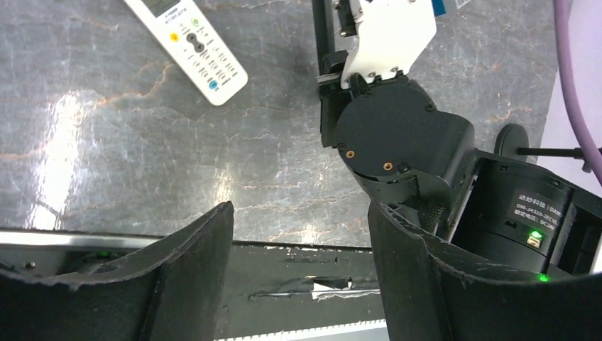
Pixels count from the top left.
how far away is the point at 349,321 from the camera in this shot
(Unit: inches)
18.3 inches.
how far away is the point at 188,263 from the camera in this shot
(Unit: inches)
3.6 inches.
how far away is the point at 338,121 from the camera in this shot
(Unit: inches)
6.9 inches.
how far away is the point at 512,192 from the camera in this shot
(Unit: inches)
7.3 inches.
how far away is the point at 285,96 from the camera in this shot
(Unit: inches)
14.4 inches.
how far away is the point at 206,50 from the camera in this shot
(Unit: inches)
11.5 inches.
